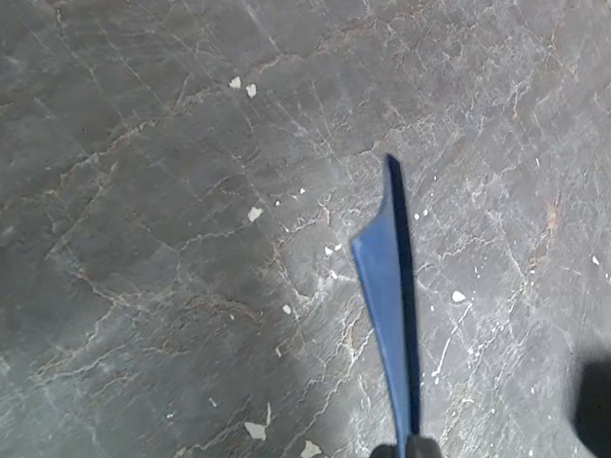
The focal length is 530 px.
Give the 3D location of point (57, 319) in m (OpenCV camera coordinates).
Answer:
(-0.072, 0.024, 0.181)

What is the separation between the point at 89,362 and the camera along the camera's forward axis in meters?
0.183

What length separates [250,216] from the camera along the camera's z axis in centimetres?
22.1

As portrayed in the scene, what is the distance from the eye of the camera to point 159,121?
0.210 m

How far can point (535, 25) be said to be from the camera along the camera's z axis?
39.3 cm

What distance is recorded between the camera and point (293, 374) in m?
0.217

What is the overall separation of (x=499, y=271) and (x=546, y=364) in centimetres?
6.2

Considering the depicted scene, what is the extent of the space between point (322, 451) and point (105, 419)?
0.081 m

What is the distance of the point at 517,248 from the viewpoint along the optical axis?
315 mm

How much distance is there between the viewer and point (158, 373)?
192 millimetres

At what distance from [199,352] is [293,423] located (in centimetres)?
4.5

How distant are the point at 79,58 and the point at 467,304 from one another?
20.7 cm

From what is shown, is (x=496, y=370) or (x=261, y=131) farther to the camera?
(x=496, y=370)

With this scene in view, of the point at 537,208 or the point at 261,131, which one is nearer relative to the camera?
the point at 261,131

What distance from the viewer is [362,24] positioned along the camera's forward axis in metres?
0.281

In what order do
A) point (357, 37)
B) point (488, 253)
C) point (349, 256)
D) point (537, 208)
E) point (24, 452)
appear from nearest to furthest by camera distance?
1. point (24, 452)
2. point (349, 256)
3. point (357, 37)
4. point (488, 253)
5. point (537, 208)

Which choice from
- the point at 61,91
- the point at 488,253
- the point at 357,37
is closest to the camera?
the point at 61,91

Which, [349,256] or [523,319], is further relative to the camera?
[523,319]

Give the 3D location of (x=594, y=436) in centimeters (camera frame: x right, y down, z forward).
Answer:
(4.9, 3.3, 8.5)

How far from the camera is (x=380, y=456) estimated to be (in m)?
0.093

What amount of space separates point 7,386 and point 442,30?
0.277 m

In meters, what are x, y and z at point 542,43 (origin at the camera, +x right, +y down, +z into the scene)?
(0.193, -0.141, 0.393)

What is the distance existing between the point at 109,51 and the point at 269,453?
149mm
